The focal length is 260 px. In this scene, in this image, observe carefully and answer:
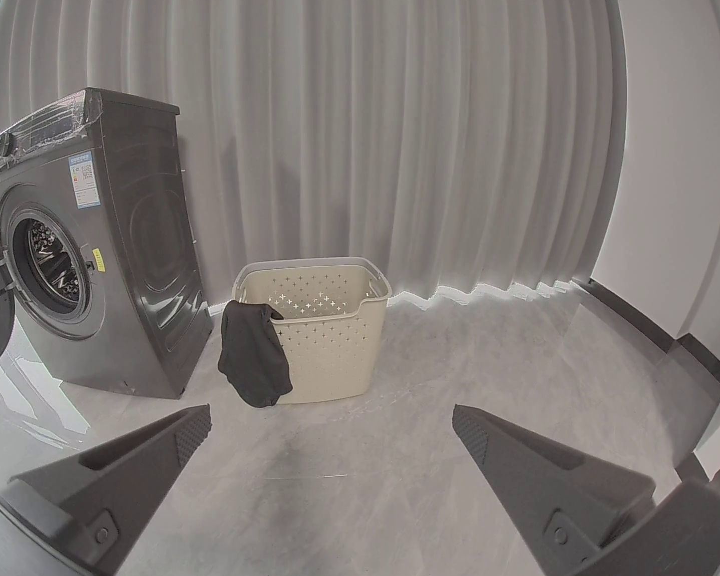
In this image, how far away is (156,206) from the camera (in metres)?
0.542

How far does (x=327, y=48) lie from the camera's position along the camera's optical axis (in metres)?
0.701

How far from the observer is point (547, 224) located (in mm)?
1206

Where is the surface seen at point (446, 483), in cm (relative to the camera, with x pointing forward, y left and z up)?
(53.9, -22.2, -47.1)

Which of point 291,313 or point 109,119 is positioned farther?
point 291,313

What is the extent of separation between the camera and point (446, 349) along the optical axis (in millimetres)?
980

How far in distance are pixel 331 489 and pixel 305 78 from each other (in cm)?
119.4

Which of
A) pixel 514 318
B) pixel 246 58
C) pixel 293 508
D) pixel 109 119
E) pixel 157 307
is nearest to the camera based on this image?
pixel 109 119

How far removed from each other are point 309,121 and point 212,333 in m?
0.895

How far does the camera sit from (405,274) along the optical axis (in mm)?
1206

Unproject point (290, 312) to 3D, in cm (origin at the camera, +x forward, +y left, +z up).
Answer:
(82.4, 22.4, -7.9)

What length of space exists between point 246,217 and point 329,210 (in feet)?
1.077

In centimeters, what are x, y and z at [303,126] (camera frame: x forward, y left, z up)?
(78.7, 18.4, 56.0)

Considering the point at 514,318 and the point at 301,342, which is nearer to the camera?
the point at 301,342

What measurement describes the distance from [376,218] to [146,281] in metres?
0.845

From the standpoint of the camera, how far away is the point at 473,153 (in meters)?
0.996

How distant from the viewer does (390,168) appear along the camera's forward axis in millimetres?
952

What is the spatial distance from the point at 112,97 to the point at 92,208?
0.241 m

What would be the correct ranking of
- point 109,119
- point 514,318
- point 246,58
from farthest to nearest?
point 514,318 > point 246,58 > point 109,119

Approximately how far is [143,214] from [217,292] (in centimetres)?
62.8

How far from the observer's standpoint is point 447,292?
1.346m

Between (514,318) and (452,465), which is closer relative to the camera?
(452,465)

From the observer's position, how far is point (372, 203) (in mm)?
1002
